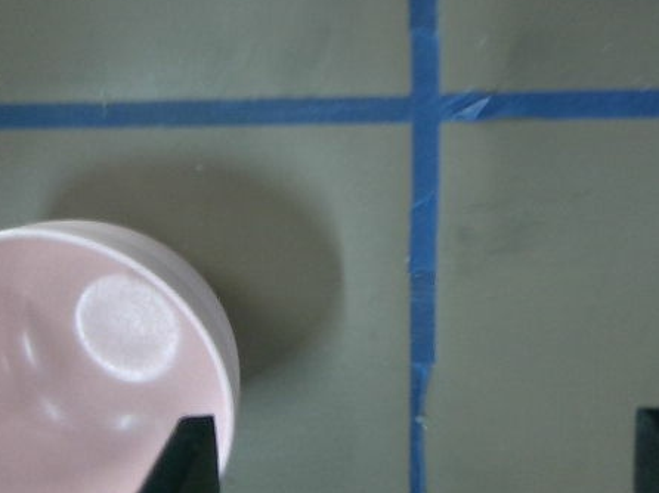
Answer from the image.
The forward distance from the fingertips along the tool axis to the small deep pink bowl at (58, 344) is 11.2 centimetres.
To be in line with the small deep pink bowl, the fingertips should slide 13.8 centimetres to the left.
